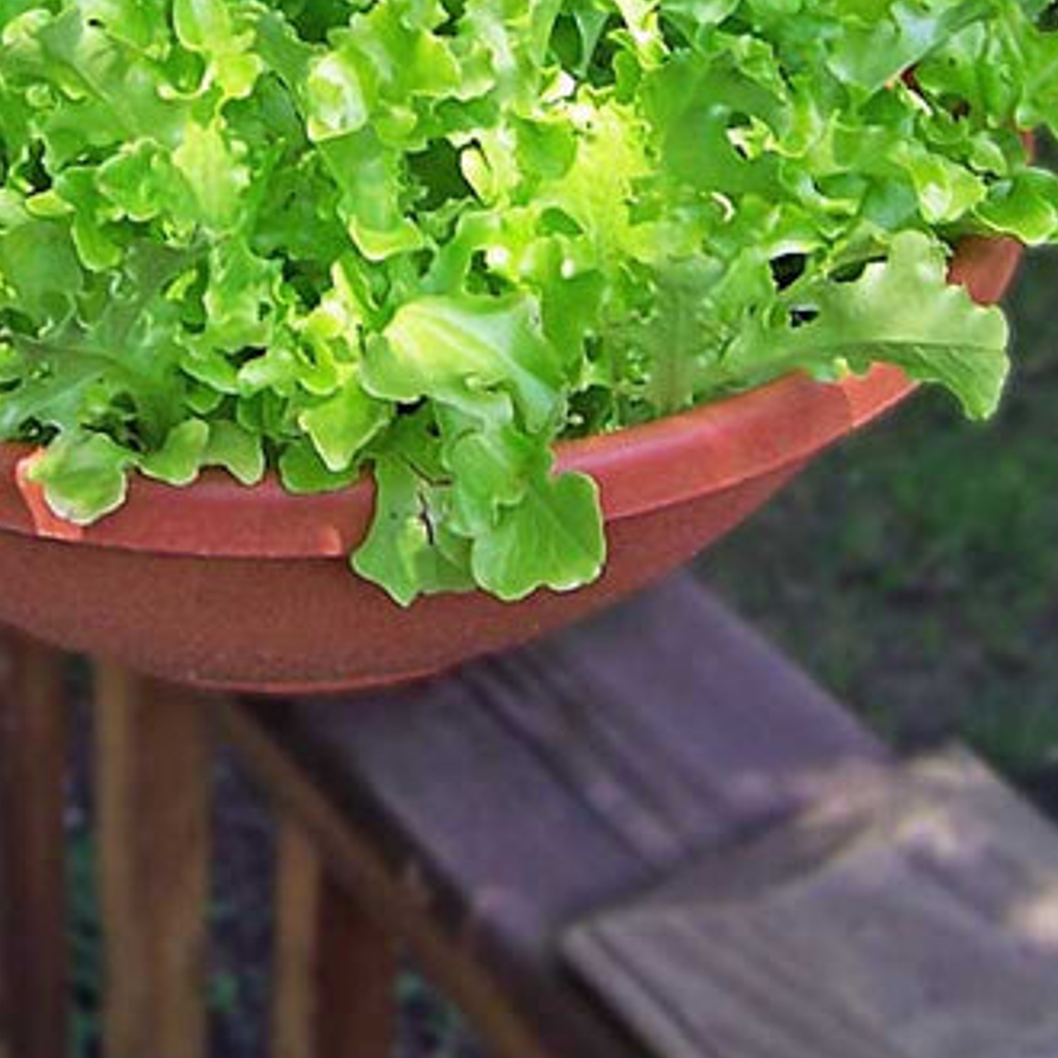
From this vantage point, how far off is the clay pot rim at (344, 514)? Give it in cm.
92.5cm from the camera.
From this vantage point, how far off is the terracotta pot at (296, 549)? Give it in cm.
93.0cm from the camera.
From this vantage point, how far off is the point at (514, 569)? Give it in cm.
89.2cm from the camera.
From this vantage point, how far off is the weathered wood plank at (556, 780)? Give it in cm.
120.9cm from the camera.
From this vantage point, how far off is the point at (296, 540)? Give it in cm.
92.8cm from the camera.
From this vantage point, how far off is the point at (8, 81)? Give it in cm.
94.8cm from the camera.
